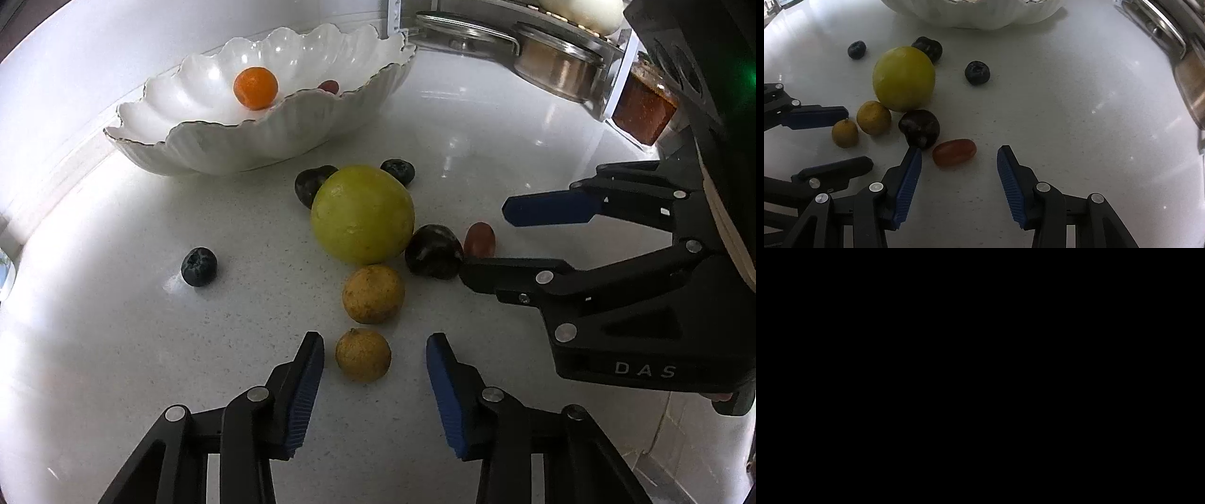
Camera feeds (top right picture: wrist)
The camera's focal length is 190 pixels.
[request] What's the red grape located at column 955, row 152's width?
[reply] 0.7 in
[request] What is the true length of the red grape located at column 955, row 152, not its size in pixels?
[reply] 1.2 in
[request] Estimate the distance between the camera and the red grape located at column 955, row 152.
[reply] 4.8 in
